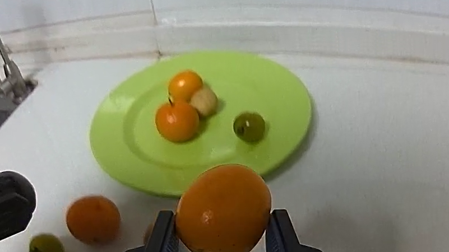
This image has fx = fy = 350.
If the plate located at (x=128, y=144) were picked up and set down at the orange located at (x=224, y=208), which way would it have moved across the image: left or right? Right.
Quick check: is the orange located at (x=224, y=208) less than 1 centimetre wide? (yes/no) No.
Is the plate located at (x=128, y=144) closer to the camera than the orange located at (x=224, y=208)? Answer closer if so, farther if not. Farther.
